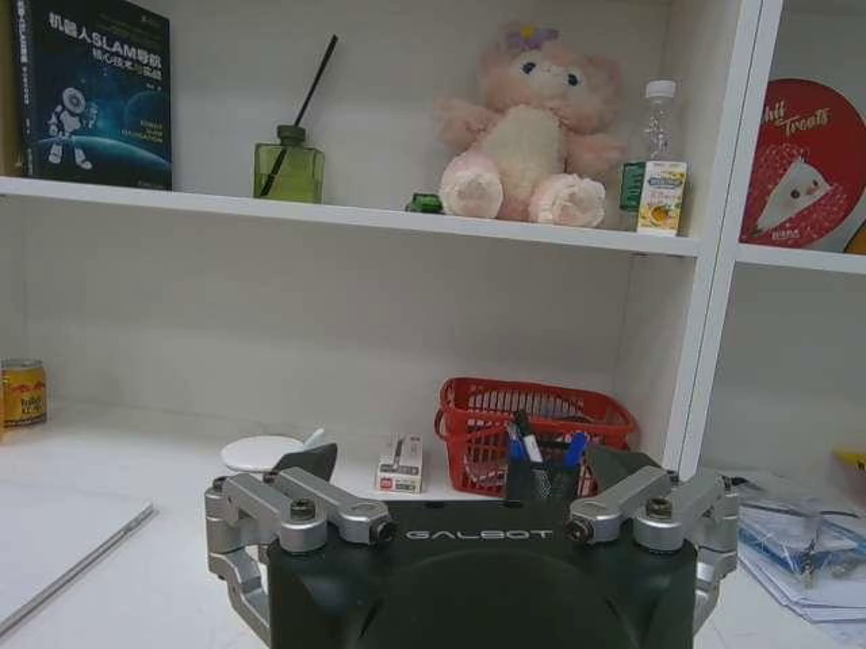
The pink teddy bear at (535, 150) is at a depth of 24.9 inches.
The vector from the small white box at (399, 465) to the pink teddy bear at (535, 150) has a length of 16.6 inches.
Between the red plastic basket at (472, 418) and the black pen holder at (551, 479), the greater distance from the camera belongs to the red plastic basket.
